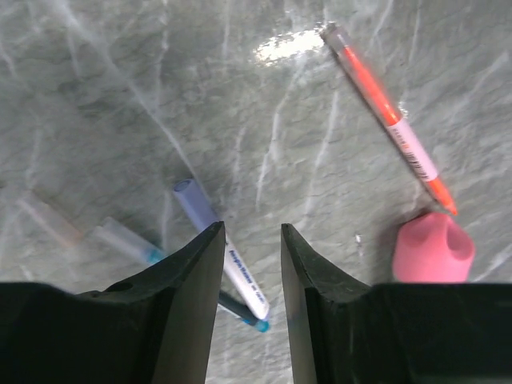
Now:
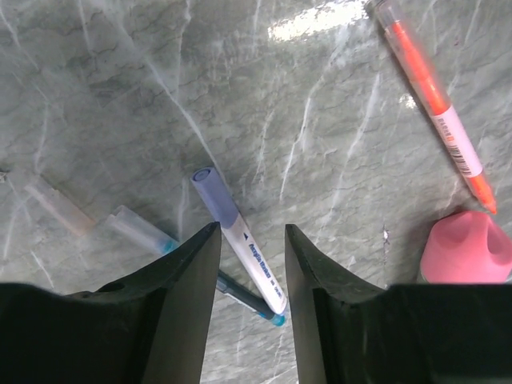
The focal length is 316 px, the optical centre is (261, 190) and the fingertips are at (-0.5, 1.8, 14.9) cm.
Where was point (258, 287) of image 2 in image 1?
[240, 294]
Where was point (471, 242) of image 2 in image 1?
[434, 241]
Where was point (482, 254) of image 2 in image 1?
[445, 251]
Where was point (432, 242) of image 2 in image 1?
[401, 244]
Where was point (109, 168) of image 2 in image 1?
[96, 182]
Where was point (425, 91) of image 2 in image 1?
[378, 105]
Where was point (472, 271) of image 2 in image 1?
[437, 268]
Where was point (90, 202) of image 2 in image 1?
[79, 215]
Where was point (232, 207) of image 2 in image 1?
[212, 215]
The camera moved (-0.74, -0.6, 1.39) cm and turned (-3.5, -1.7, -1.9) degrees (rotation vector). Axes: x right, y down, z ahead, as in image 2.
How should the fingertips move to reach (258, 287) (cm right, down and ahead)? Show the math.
Match in image 1: (240, 294)
Lens distortion: small
Without the rotation = (240, 294) rotated by (3.5, 1.7, 1.9) degrees = (247, 272)
Shift in y = 272 - 287 = -15 px
Pixels from centre = 272 - 190 = 82 px
Depth = (focal length * move down - pixels from centre * move ahead) / shift = (316 * (-0.6) - 82 * 1.39) / (-15) = (-189.6 - 113.98) / (-15) = -303.58 / (-15) = 20.2 cm
Right of the camera = (x - centre x) * depth / focal length = (258 - 261) * 20.2 / 316 = -0.2 cm
Down from the camera = (y - centre y) * depth / focal length = (287 - 190) * 20.2 / 316 = 6.2 cm
Offset = (right, down, depth) - fingertips = (-0.2, 6.2, 20.2) - (-0.5, 1.8, 14.9) = (0.3, 4.4, 5.3) cm
Between the fingers? no
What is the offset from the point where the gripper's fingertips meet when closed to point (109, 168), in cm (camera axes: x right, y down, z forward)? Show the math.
Match in image 1: (96, 182)
Lens distortion: small
Without the rotation = (96, 182) rotated by (3.5, 1.7, 1.9) degrees = (108, 158)
Shift in y = 158 - 168 = -10 px
Pixels from centre = 158 - 190 = -32 px
Depth = (focal length * move down - pixels from centre * move ahead) / shift = (316 * (-0.6) - (-32) * 1.39) / (-10) = (-189.6 - (-44.48)) / (-10) = -145.12 / (-10) = 14.5 cm
Right of the camera = (x - centre x) * depth / focal length = (109 - 261) * 14.5 / 316 = -7.0 cm
Down from the camera = (y - centre y) * depth / focal length = (168 - 190) * 14.5 / 316 = -1.0 cm
Offset = (right, down, depth) - fingertips = (-7.0, -1.0, 14.5) - (-0.5, 1.8, 14.9) = (-6.5, -2.8, -0.4) cm
Between the fingers? no
